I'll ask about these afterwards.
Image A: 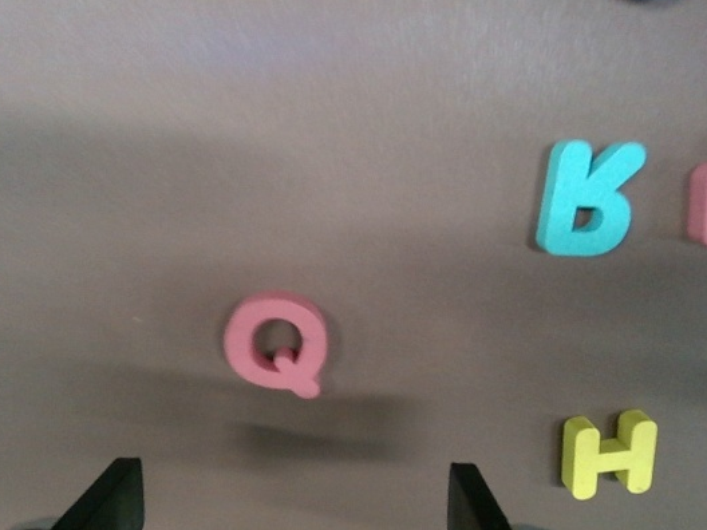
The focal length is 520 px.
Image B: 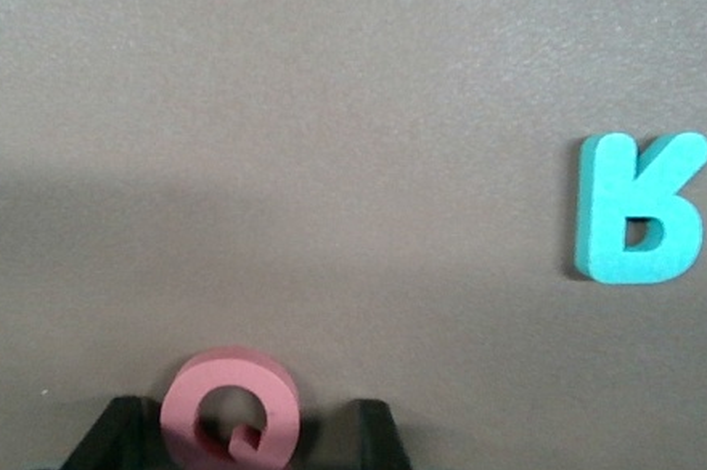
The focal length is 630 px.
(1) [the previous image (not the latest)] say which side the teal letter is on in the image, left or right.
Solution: right
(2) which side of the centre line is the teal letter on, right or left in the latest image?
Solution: right
